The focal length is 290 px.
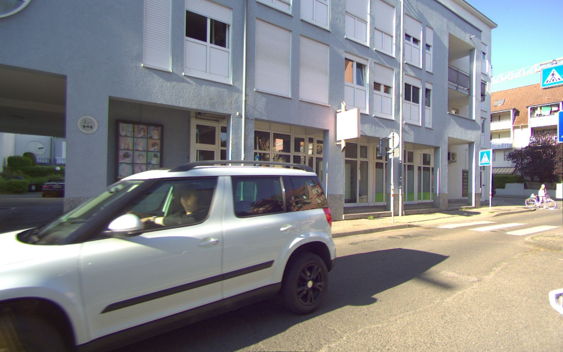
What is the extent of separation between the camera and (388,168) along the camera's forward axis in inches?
525

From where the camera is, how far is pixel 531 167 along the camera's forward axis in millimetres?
34813

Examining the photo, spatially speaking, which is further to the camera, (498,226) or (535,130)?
(535,130)

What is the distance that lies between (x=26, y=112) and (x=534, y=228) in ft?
57.8

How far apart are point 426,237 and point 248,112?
253 inches

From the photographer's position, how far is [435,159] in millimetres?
15572

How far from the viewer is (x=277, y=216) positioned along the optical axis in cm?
301

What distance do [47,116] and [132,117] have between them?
4.27 metres

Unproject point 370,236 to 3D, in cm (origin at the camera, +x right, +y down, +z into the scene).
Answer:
(264, 169, 873)

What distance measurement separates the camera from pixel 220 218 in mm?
3177

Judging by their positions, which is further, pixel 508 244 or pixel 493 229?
pixel 493 229

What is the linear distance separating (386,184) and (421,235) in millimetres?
5103

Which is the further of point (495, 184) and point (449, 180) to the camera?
point (495, 184)

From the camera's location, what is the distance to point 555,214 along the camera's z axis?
1411 cm

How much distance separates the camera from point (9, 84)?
7.80 metres

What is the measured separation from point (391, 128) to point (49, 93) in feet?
41.8

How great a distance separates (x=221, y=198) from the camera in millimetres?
2898

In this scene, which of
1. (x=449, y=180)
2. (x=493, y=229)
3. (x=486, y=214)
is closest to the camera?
(x=493, y=229)

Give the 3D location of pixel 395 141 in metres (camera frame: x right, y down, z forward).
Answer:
(4.24, -1.35, 10.99)

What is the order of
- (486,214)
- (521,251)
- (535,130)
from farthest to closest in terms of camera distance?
(535,130) > (486,214) > (521,251)

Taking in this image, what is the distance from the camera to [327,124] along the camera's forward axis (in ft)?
36.0

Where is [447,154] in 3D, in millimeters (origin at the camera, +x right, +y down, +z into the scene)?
(10643, -1473, 18750)

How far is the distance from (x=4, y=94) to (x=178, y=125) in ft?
16.5
